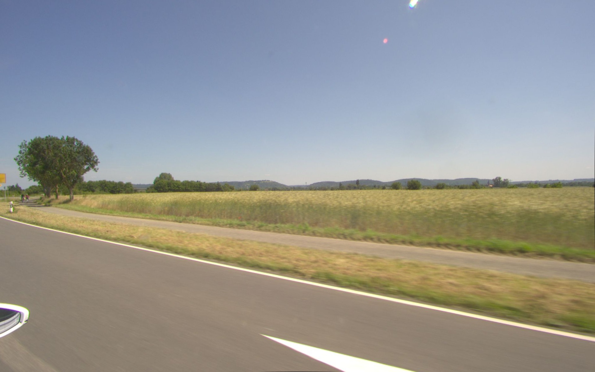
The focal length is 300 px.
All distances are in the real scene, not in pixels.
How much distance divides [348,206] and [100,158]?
148 feet

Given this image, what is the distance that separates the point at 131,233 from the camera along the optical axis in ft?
37.2

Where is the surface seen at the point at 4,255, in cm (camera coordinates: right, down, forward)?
(-725, 151, 753)

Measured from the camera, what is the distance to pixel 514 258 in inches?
316

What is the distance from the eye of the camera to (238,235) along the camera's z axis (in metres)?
11.9

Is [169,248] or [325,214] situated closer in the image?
[169,248]

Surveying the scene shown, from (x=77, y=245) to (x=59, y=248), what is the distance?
685 millimetres

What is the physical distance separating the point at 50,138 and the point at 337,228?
4451cm

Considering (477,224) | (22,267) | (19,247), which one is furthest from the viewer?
(477,224)

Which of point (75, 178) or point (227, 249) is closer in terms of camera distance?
point (227, 249)

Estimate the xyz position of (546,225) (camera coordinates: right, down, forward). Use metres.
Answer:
(7.65, 1.00, 9.36)

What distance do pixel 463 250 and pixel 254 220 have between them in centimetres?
1029

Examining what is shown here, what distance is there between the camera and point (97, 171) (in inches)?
1797

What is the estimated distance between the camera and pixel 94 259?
7.13 meters

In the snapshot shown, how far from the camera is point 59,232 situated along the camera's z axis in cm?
1206

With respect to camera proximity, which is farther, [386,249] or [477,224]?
[477,224]

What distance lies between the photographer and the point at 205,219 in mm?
17185

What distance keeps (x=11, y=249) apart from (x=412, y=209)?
519 inches

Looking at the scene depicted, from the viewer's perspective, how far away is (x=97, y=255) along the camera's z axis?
24.8 feet

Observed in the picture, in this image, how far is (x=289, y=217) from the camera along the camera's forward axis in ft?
49.4

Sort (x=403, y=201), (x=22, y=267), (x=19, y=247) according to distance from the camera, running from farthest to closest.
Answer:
1. (x=403, y=201)
2. (x=19, y=247)
3. (x=22, y=267)

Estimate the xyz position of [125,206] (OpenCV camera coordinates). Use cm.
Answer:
(-1538, 130, 2723)

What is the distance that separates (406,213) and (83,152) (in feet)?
160
